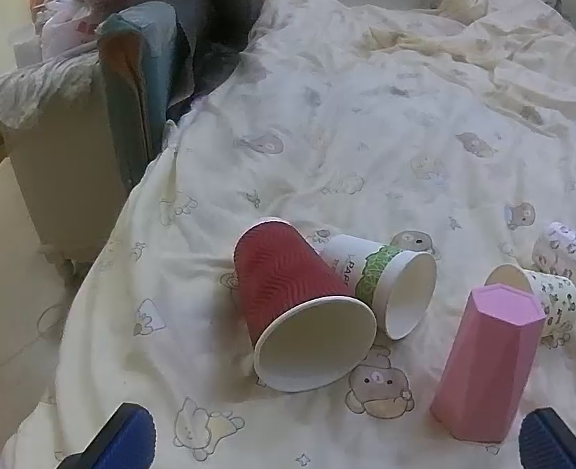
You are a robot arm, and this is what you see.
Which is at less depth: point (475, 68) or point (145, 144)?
point (145, 144)
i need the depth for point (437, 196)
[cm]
49.9
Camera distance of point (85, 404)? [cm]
25.6
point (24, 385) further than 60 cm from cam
Yep.
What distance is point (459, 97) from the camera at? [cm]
78.3
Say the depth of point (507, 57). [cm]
110.0
